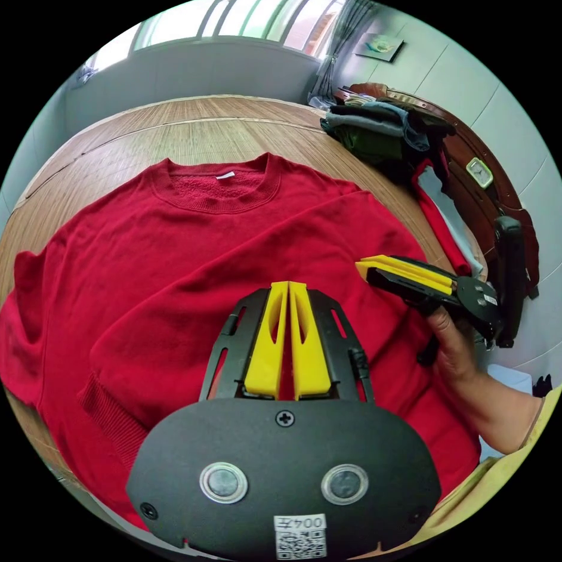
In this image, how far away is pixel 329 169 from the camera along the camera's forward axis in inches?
14.42

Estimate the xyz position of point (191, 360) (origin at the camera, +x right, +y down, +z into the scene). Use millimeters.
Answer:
(-72, 63, 115)

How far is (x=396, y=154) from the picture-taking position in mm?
463

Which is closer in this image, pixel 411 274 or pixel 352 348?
pixel 352 348

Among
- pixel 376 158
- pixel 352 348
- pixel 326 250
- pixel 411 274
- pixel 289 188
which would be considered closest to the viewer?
pixel 352 348

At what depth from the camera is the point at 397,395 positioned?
150mm

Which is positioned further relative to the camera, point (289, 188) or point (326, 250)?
point (289, 188)

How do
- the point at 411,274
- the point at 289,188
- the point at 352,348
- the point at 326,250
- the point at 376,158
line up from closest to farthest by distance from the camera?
1. the point at 352,348
2. the point at 411,274
3. the point at 326,250
4. the point at 289,188
5. the point at 376,158

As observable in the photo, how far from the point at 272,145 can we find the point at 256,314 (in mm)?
452

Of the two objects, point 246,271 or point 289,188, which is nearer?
point 246,271

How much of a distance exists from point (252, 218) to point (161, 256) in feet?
0.390

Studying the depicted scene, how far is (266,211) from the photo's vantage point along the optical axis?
222mm

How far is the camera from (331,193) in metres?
0.286

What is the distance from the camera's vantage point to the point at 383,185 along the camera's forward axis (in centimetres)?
44.7

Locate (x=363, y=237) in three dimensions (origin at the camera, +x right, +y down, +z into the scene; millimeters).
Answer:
(126, -68, 236)

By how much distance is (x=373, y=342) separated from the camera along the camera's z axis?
0.165m

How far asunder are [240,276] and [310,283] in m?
0.074

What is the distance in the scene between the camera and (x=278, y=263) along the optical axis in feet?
0.593

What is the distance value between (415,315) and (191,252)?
322mm

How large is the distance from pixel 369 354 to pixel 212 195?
0.936 feet

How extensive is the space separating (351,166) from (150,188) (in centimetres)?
52.7

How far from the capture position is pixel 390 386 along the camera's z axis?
15.3 cm

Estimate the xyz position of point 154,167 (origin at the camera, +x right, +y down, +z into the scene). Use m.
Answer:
(-0.200, -0.180, 0.186)
